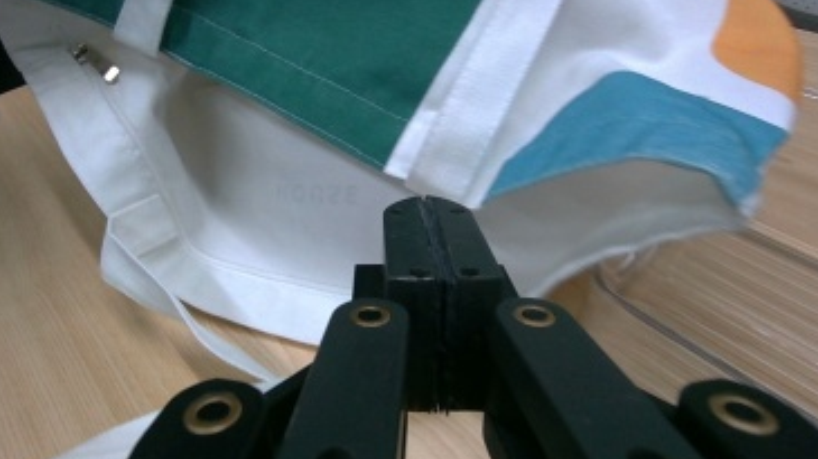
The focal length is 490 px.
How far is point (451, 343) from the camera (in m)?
0.07
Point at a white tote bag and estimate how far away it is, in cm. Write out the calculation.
Position in the image: (285, 81)
Opposite edges: (68, 158), (769, 158)
Size in the image = 769 - 68 = 701 px
Real size: about 27.8 cm
Distance from the camera = focal length * real size / size in the image = 490 * 27.8 / 701 = 19.4 cm
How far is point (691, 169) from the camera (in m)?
0.12
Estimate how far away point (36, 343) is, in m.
0.23
